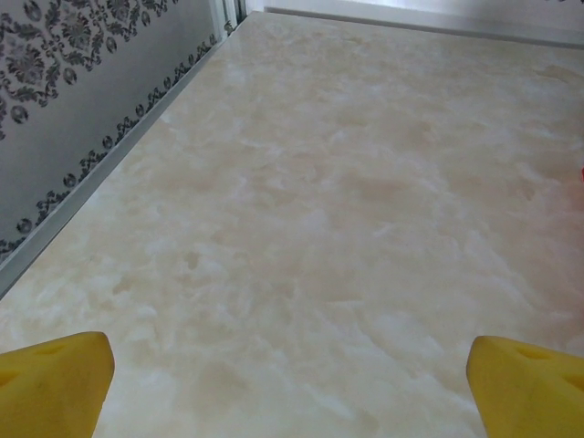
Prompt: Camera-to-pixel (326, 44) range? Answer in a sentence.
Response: Measured from the camera, pixel (326, 44) is 419 mm away.

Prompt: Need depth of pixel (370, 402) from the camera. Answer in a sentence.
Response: From where the picture was taken, pixel (370, 402) is about 191 mm away.

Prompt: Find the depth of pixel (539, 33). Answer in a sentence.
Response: Seen from the camera, pixel (539, 33) lies at a depth of 413 mm.

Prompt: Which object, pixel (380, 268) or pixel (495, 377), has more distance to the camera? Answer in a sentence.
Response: Measured from the camera, the farther of pixel (380, 268) and pixel (495, 377) is pixel (380, 268).

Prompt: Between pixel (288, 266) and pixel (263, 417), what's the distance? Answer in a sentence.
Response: distance from pixel (288, 266) to pixel (263, 417) is roughly 92 mm

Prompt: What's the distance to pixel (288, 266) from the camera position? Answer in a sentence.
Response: The camera is separated from pixel (288, 266) by 243 mm.

